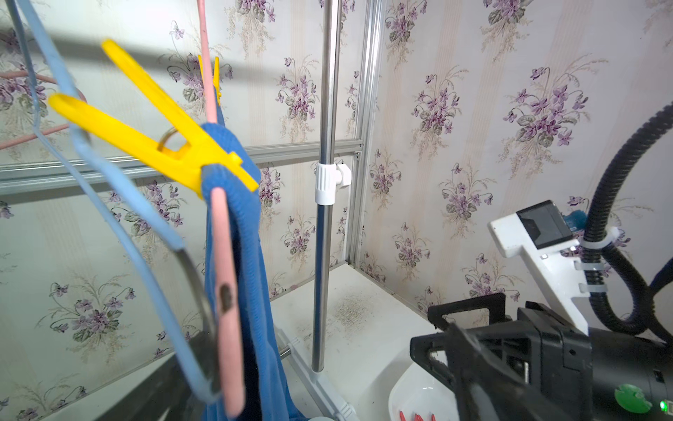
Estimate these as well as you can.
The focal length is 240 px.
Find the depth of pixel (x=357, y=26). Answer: 62.6 cm.
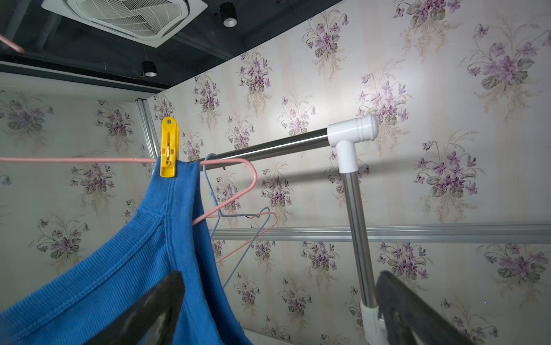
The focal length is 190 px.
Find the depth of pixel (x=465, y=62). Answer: 39.6 cm.
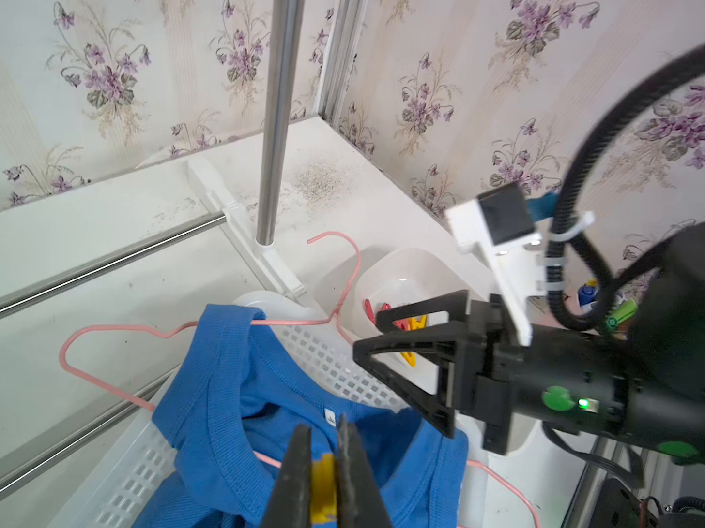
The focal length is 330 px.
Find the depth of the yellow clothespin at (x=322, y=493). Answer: 8.0 cm.
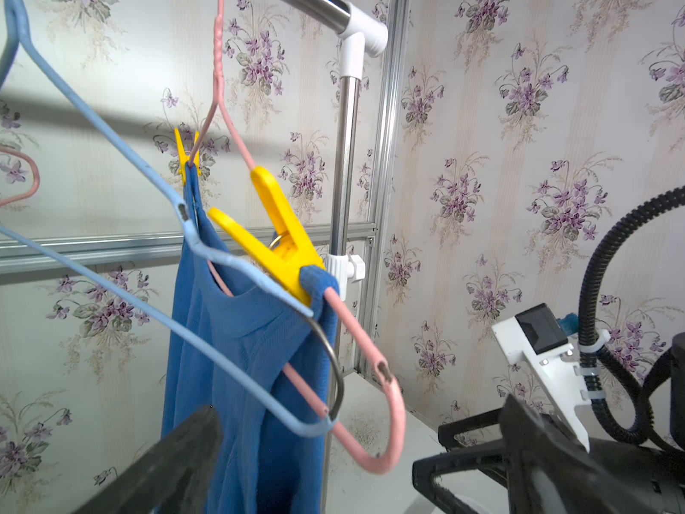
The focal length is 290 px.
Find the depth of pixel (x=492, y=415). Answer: 25.8 cm.
